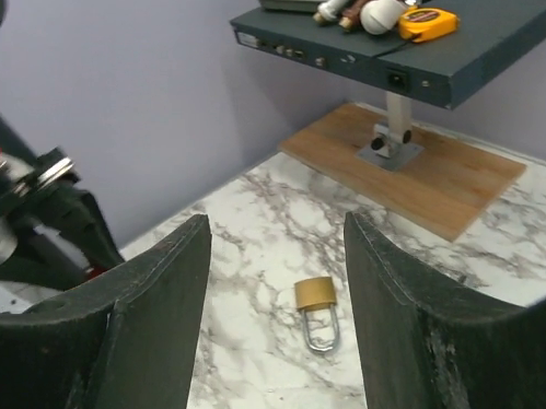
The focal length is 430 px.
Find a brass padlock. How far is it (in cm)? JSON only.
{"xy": [316, 295], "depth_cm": 60.7}
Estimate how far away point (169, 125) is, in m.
0.82
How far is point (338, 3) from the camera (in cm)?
58.7
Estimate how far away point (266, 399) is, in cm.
51.8
